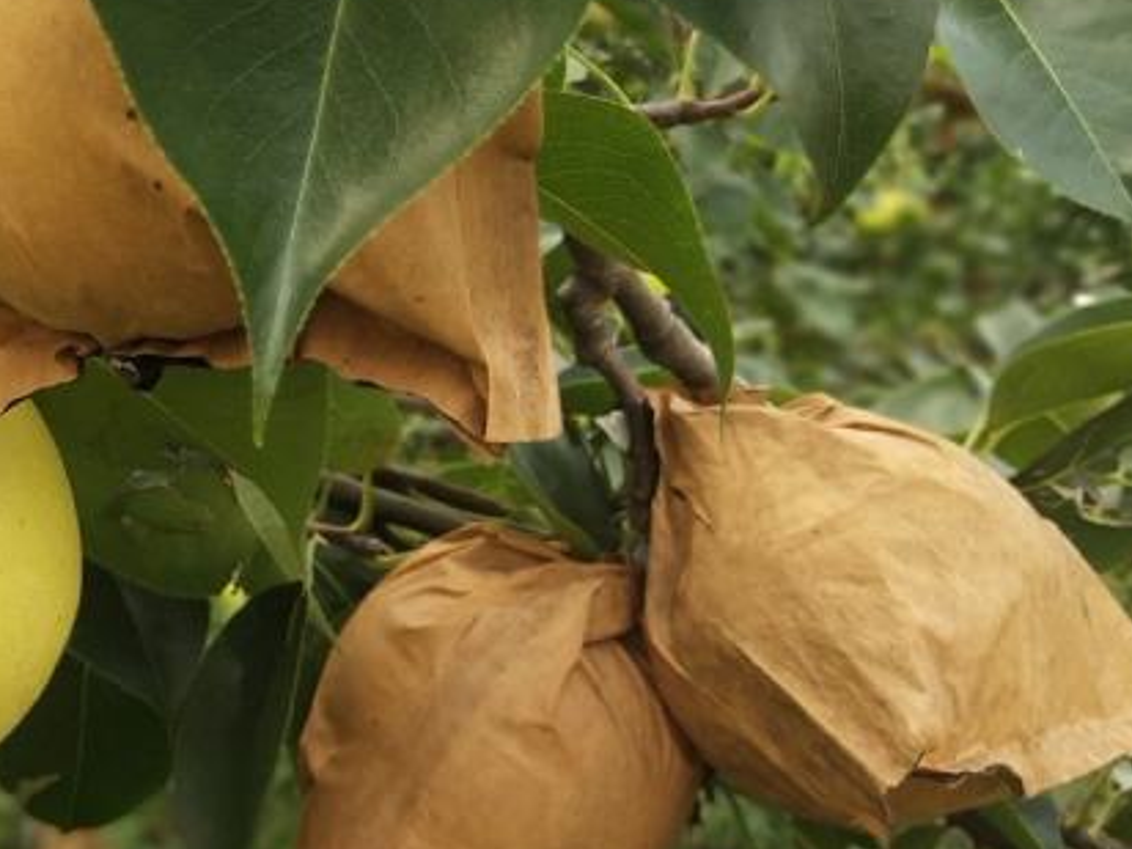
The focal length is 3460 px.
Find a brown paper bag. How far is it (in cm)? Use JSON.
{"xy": [105, 210], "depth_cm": 54.7}
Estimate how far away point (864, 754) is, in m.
0.64
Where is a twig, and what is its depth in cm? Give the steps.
Pixel: (614, 369)
Endpoints: (575, 240), (647, 526)
Size in the image = √((647 - 575)² + (526 - 240)²) = 295 px
True size ≈ 5.9 cm
Depth = focal length × true size / size in the image = 3460 × 5.9 / 295 = 69.2 cm
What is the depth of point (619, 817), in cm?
68.3
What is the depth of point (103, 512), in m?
0.72
